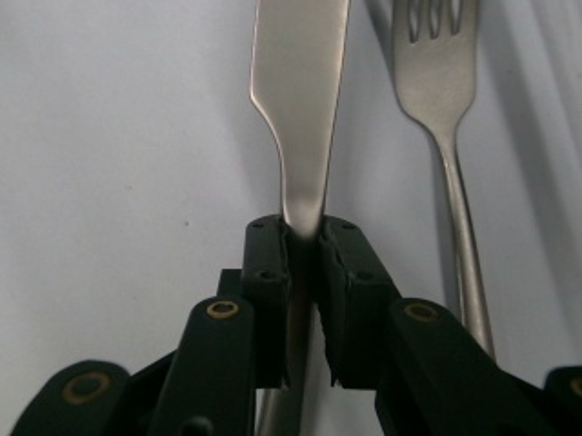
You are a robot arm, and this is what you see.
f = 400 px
| depth reading for the fork seen at (x=437, y=100) | 120mm |
| viewer distance to the table knife seen at (x=299, y=100) | 84mm |
| greater camera distance (the surface at (x=433, y=315), the surface at (x=490, y=202)) | The surface at (x=490, y=202) |
| more remote of the surface at (x=441, y=229) and the surface at (x=475, y=373) | The surface at (x=441, y=229) |
| lens-to-surface at (x=173, y=222) distance | 123mm |
| sensor-to-surface at (x=268, y=402) distance | 94mm |
